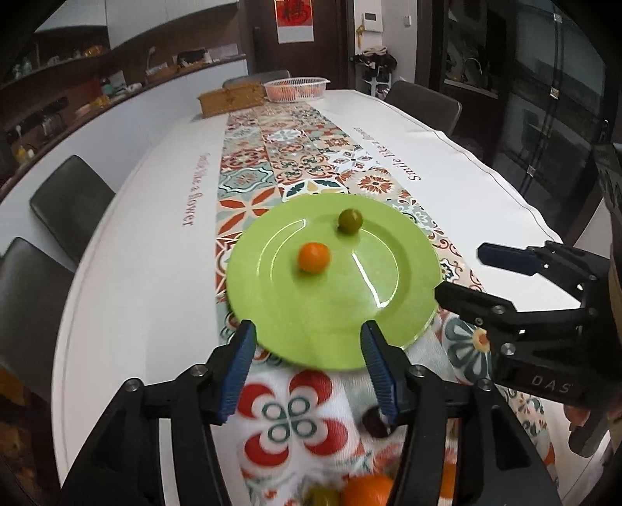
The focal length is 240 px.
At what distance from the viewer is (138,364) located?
188 mm

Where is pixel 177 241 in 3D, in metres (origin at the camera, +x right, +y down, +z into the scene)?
(-0.184, -0.032, 0.299)

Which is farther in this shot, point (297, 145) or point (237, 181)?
point (297, 145)

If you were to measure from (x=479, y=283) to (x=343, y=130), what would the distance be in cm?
47.0

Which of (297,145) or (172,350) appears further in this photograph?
(297,145)

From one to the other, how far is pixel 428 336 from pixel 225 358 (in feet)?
0.604

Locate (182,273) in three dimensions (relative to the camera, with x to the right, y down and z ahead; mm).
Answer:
(-152, 10, 262)

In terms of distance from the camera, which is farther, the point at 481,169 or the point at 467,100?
the point at 467,100

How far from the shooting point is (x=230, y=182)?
1.262ft

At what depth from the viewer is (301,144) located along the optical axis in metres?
0.467

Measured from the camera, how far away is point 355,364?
168 mm

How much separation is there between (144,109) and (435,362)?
2132 mm

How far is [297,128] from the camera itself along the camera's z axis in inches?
21.20

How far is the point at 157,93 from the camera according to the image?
1170mm

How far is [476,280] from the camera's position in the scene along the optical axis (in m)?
0.230

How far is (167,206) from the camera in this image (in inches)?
14.24

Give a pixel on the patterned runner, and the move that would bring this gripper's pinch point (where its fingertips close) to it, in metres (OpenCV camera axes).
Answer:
[295, 155], offset (-0.024, -0.244, 0.298)

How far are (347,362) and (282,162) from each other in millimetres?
369

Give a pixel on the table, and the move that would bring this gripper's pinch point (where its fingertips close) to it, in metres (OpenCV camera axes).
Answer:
[136,234], offset (-0.286, -0.086, 0.192)
